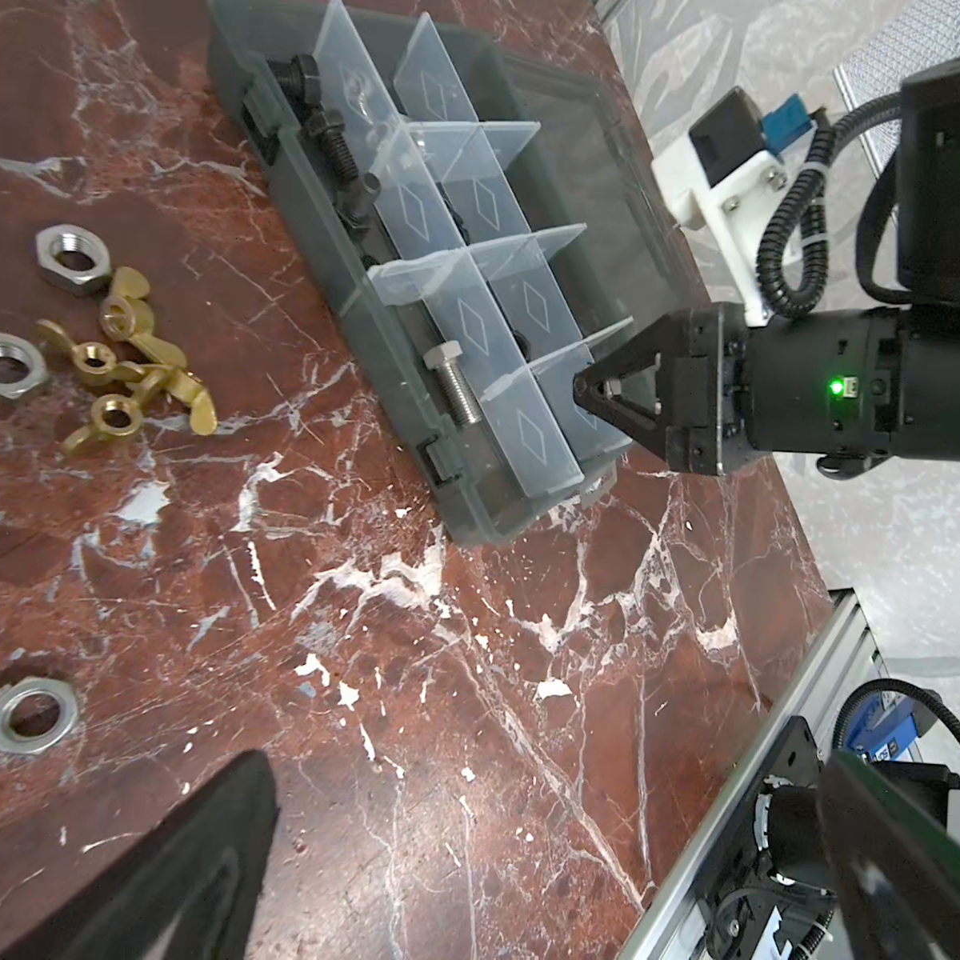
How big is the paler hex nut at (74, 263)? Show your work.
Real span ≈ 3.0 cm
Endpoints: (65, 224), (82, 295)
Apparent span = √((82 − 65)² + (295 − 224)²) = 73 px
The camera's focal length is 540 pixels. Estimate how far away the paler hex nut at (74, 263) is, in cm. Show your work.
Distance from the camera = focal length × real span ÷ apparent span = 540 × 3.0 ÷ 73 = 22.2 cm
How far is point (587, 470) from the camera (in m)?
0.371
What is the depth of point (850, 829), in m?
0.087
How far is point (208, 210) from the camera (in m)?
0.284
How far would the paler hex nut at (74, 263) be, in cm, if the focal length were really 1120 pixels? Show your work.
Distance from the camera = focal length × real span ÷ apparent span = 1120 × 3.0 ÷ 73 = 46.0 cm
